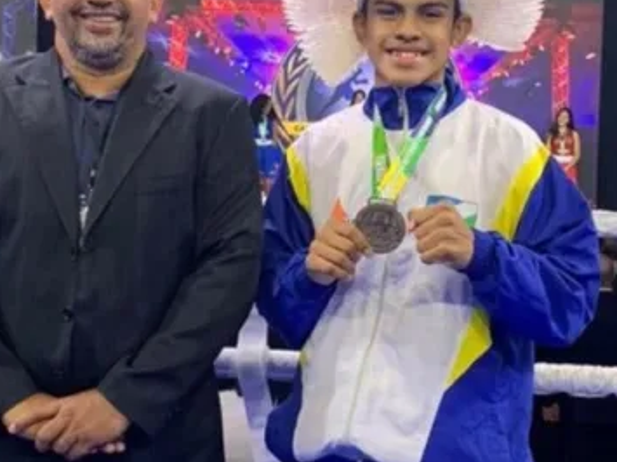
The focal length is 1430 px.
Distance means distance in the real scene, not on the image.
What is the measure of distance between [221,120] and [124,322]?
30cm

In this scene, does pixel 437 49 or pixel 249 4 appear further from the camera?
pixel 249 4

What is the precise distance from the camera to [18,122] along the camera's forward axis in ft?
6.09

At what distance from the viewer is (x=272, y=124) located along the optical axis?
364 inches

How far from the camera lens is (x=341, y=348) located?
194 cm

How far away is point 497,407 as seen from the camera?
191 cm

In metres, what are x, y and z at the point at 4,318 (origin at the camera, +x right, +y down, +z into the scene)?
(-0.39, 0.11, 1.83)

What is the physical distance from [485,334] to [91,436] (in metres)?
0.55

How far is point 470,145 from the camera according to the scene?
197 cm

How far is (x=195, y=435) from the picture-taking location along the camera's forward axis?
73.7 inches

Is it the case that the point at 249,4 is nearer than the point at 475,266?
No

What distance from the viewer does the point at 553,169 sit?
196 cm

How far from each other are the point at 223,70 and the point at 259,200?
8.73m

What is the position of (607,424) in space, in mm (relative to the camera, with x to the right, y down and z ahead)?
(977, 634, 4721)

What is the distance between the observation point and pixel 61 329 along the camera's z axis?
1.80 m

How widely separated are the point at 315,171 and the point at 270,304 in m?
0.21

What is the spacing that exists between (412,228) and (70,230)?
44cm

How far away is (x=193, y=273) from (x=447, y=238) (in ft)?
1.09

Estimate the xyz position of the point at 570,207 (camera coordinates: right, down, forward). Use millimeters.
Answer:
(351, -31, 1937)

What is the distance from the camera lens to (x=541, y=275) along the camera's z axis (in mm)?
1859
